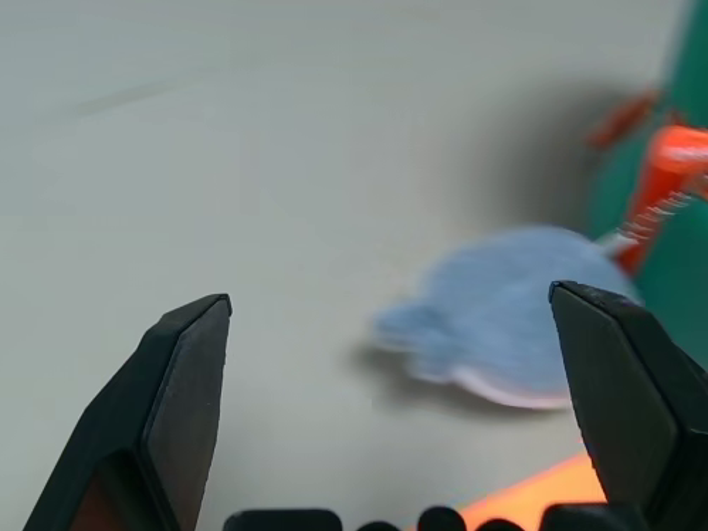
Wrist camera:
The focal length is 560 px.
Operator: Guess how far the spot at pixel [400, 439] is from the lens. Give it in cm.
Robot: 22.2 cm
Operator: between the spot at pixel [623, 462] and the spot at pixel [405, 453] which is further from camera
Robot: The spot at pixel [405, 453]
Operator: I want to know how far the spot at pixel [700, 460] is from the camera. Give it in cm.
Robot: 7.8 cm
